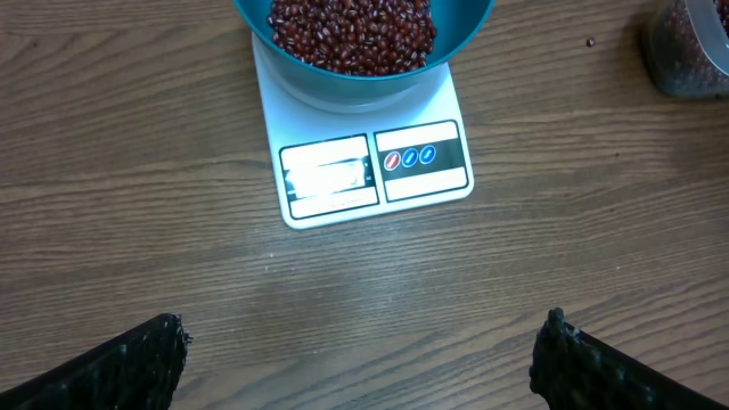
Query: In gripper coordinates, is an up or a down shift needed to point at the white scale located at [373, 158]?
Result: Down
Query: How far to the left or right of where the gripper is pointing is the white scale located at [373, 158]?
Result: Right: 0.5 cm
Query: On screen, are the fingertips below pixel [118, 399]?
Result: No
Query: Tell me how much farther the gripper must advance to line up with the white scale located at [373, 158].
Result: 20.2 cm
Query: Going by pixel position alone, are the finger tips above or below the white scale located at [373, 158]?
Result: Below
